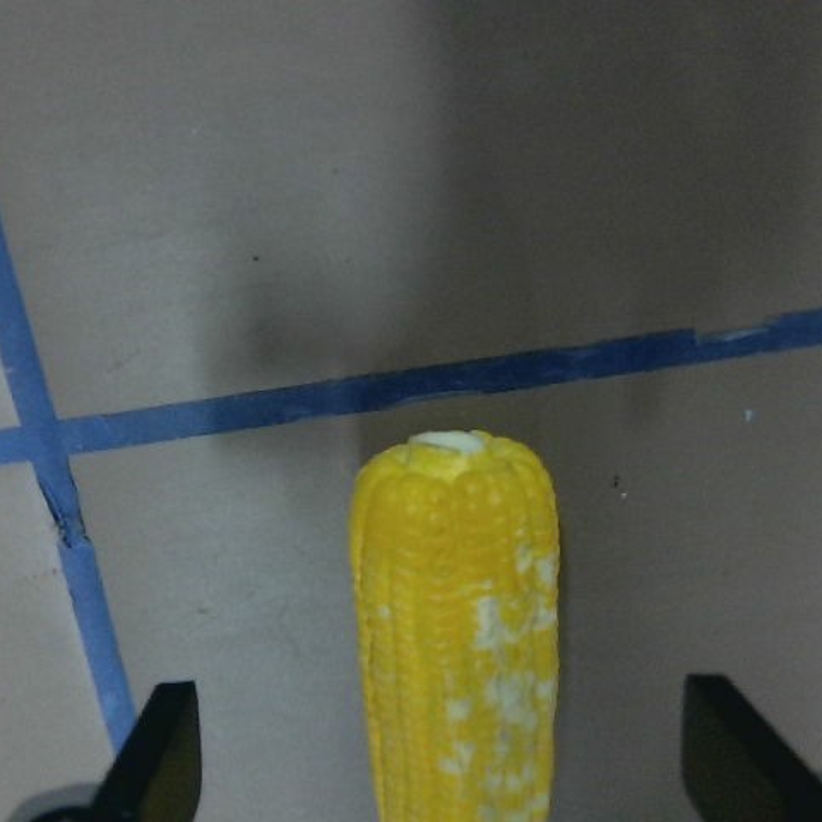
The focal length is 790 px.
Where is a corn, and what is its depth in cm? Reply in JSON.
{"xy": [454, 521], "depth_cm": 15.5}
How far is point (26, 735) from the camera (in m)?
0.218
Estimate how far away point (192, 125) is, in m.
0.172
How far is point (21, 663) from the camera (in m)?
0.211
